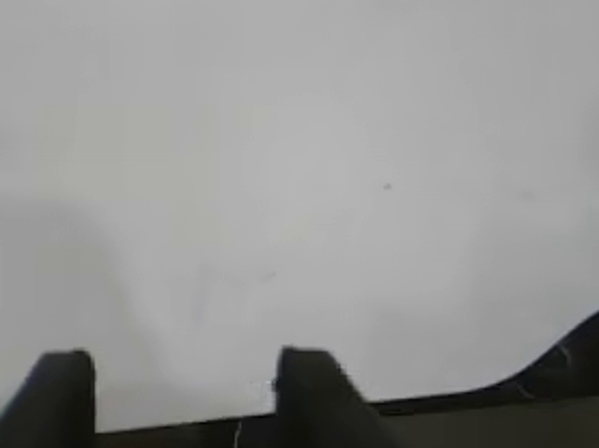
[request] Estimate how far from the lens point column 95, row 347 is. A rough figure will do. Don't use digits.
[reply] Three hundred twenty-eight millimetres.
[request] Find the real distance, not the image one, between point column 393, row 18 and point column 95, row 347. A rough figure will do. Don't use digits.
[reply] One hundred thirty-six millimetres.
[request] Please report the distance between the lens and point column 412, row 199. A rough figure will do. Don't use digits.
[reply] Three hundred forty-five millimetres.
